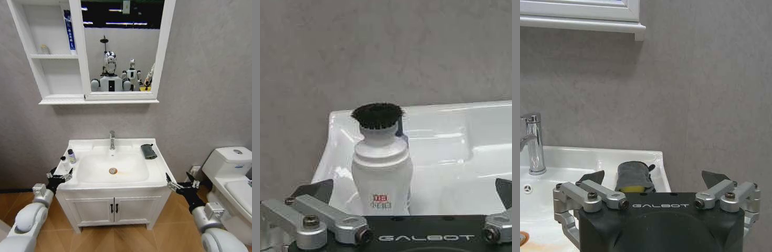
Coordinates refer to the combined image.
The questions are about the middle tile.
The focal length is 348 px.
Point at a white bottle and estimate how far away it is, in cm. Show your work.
Pixel: (381, 169)
Endpoints: (353, 158), (411, 158)
Size in the image = 411 - 353 = 58 px
True size ≈ 4.1 cm
Distance = focal length * true size / size in the image = 348 * 4.1 / 58 = 24.6 cm
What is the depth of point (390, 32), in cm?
54.2
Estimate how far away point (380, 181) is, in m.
0.236
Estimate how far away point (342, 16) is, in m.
0.531
